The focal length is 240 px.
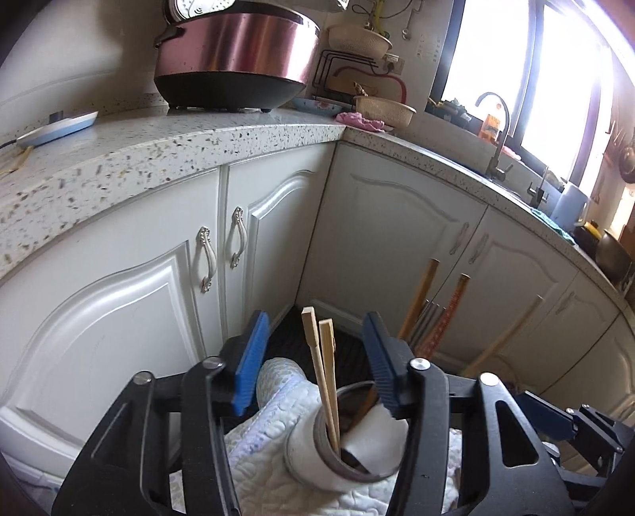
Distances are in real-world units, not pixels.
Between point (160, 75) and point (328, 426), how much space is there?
0.58 meters

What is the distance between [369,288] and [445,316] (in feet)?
2.19

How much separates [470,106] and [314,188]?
0.95 metres

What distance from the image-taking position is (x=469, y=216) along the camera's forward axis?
568 millimetres

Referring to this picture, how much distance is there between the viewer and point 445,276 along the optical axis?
0.68 metres

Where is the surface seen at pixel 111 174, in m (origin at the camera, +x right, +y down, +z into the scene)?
(-0.141, -0.060, 0.119)

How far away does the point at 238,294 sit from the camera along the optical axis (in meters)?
0.46

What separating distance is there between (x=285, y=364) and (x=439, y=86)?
1.33m

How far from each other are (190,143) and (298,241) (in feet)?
1.71

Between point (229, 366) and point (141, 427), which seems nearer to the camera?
point (141, 427)

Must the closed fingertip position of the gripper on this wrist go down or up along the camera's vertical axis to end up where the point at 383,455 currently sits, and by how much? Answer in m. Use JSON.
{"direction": "down", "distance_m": 0.096}

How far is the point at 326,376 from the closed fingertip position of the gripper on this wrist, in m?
0.04

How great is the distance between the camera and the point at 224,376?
0.241ft

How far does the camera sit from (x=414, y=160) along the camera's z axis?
54.3 centimetres

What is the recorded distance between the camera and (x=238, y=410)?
65 mm

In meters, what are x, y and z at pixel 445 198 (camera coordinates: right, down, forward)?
(0.353, -0.165, 0.575)

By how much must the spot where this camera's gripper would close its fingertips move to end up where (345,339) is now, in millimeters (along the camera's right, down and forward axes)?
(132, 292, 838)

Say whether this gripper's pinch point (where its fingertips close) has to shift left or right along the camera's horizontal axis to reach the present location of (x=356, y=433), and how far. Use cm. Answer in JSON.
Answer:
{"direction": "right", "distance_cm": 3.1}

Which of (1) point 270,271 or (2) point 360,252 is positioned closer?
(1) point 270,271

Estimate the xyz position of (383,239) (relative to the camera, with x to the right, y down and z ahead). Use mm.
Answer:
(209, -61, 713)

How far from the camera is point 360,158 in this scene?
61.9cm

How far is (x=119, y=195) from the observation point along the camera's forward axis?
13.4 centimetres

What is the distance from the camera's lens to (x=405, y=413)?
0.208 feet

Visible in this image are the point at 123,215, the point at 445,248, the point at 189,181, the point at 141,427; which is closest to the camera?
the point at 141,427

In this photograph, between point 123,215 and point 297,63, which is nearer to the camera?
point 123,215

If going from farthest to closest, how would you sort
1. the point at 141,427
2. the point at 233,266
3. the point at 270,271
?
the point at 270,271 > the point at 233,266 > the point at 141,427

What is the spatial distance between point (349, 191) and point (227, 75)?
1.547ft
